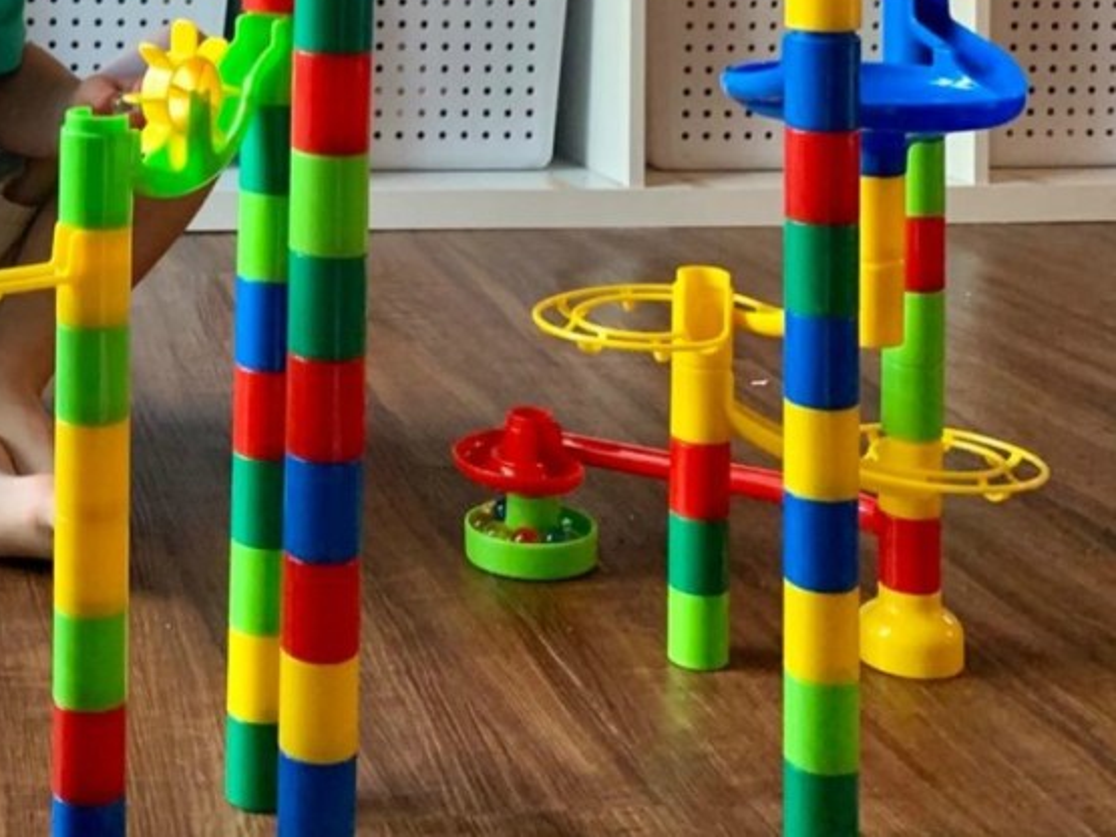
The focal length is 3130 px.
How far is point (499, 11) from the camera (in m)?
3.12
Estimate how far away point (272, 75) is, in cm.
141.8
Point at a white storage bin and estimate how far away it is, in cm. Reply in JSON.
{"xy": [469, 43], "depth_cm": 314.0}
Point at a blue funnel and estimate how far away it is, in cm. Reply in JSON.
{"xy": [911, 77], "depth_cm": 150.6}
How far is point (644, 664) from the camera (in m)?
1.64
